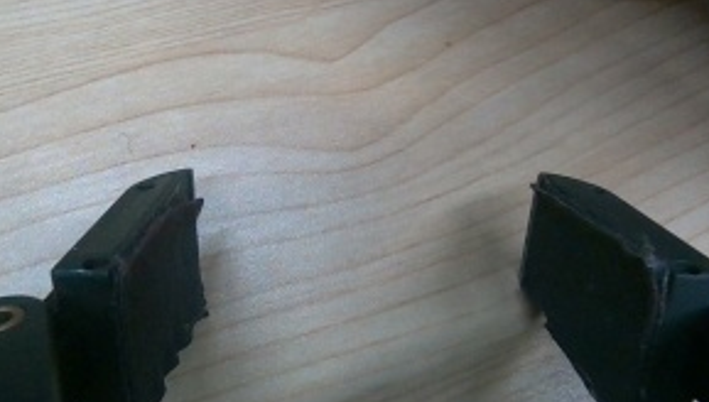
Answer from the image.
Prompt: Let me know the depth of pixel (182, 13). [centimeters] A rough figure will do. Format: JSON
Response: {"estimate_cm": 13}

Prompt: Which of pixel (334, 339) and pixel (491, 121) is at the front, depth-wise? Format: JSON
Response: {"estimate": "pixel (334, 339)"}

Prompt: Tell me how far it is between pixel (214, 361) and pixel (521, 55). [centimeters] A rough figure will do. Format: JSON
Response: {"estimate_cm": 10}

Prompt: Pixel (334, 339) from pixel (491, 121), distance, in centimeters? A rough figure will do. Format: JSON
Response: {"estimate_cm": 6}

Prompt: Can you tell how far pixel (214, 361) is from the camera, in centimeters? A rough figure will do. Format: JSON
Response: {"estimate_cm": 10}

